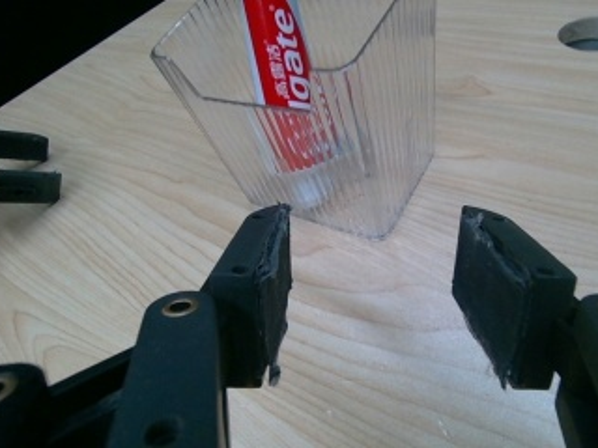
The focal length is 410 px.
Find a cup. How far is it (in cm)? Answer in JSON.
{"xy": [331, 159], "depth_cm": 17.9}
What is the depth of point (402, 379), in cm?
17.2
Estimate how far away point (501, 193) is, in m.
0.22
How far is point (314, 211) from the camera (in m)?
0.23
